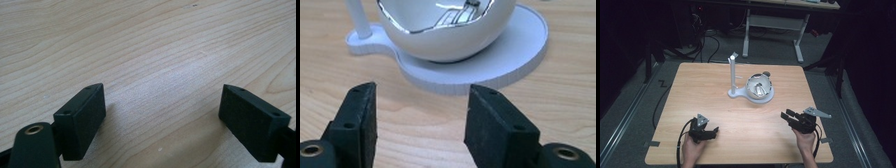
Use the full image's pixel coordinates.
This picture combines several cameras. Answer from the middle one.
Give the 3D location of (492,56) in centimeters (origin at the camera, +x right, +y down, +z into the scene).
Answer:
(4.3, -2.7, 29.3)

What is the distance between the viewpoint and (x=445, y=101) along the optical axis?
275 millimetres

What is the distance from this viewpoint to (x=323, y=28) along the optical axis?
0.454 meters

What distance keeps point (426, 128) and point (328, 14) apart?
358 mm

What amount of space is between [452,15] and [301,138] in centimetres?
20.7

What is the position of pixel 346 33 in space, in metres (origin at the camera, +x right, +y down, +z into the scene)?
(-0.161, -0.080, 0.421)

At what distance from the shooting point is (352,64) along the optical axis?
353 mm

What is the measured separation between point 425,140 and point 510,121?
0.552ft

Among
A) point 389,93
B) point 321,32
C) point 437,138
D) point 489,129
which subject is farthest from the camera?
point 321,32

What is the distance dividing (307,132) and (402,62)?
12.9 centimetres

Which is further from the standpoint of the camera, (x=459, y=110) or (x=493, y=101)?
(x=459, y=110)

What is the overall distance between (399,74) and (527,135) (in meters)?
0.255

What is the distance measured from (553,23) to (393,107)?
208 mm

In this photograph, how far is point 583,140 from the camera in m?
0.223

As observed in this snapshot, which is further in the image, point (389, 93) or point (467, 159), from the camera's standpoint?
point (389, 93)

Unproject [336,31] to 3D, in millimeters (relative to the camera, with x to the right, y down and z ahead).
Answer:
(-184, -88, 435)

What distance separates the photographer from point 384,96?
295 millimetres

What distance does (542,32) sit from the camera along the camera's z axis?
1.020 ft

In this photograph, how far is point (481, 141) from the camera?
96 mm

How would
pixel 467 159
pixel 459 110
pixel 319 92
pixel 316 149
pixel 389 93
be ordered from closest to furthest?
pixel 316 149, pixel 467 159, pixel 459 110, pixel 389 93, pixel 319 92

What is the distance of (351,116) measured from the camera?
0.077m

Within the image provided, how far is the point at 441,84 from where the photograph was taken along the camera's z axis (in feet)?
0.902

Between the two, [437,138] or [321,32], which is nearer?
[437,138]
